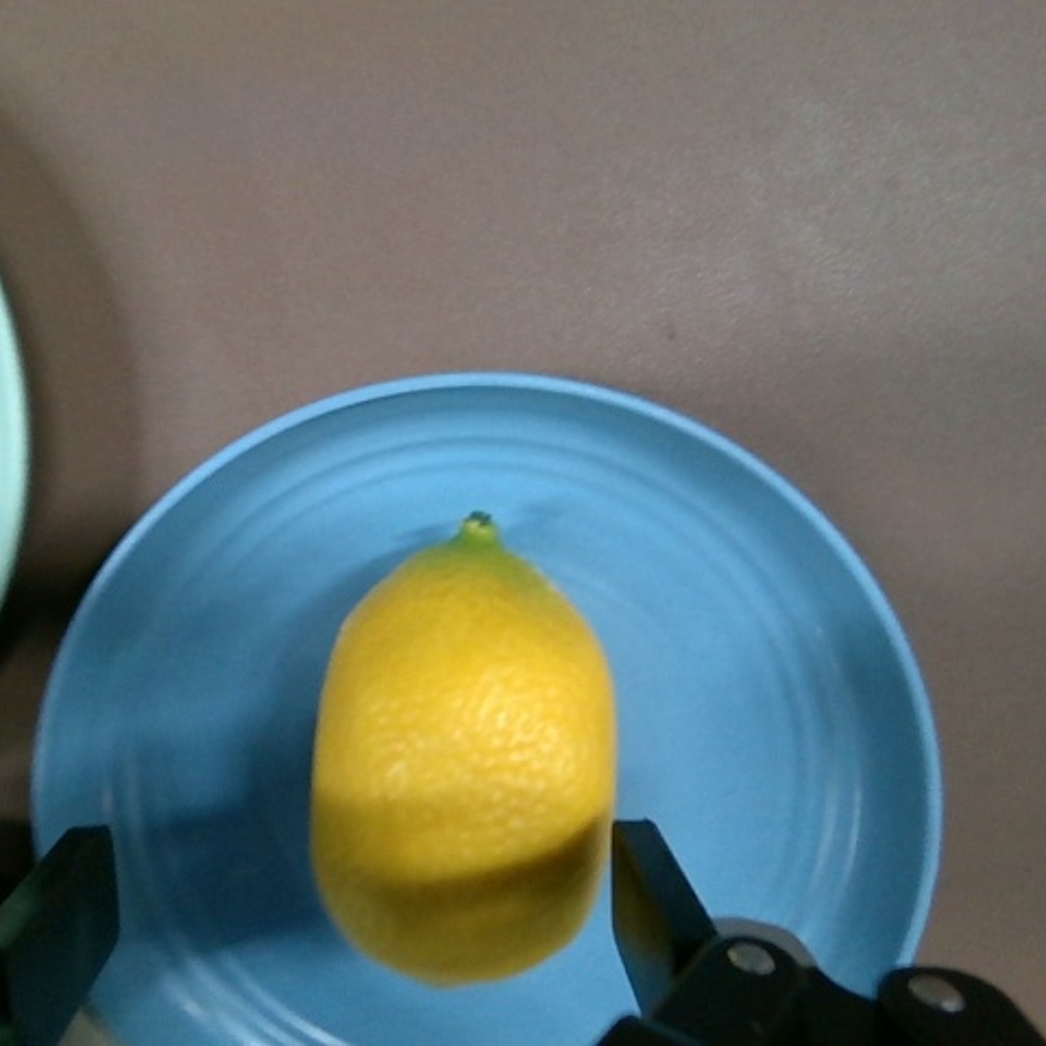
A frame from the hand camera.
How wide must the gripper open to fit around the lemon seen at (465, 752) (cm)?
roughly 5.5 cm

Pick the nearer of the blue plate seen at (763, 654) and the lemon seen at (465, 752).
The lemon is in front.

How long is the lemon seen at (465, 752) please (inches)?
My estimate is 3.4 in.

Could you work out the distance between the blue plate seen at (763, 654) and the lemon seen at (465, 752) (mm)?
About 82 mm.

